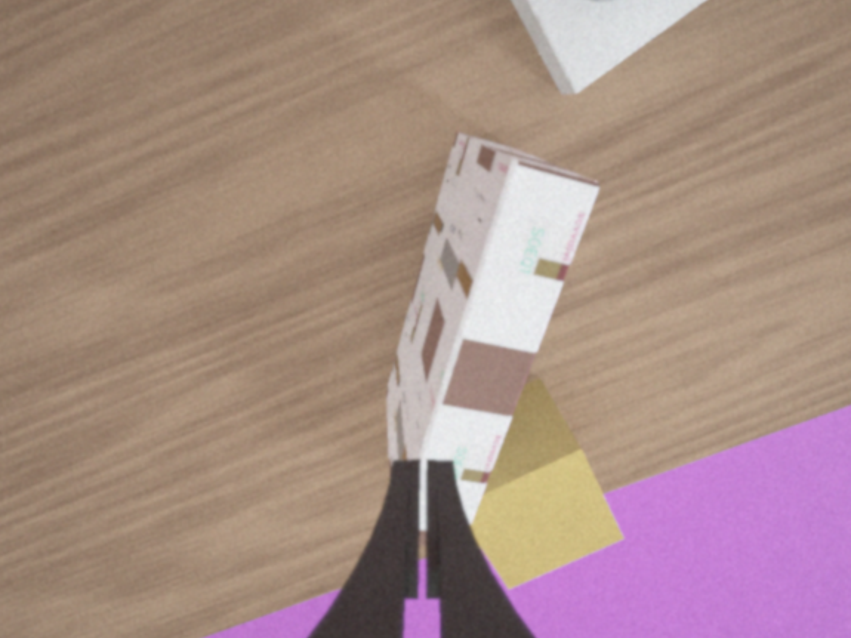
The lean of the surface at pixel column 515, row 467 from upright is 0°.
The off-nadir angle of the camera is 24°.
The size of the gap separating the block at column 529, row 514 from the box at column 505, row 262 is 12 mm.
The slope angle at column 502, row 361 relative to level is 0°.
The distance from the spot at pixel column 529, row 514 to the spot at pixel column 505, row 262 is 99 mm.
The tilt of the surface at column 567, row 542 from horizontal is 0°.
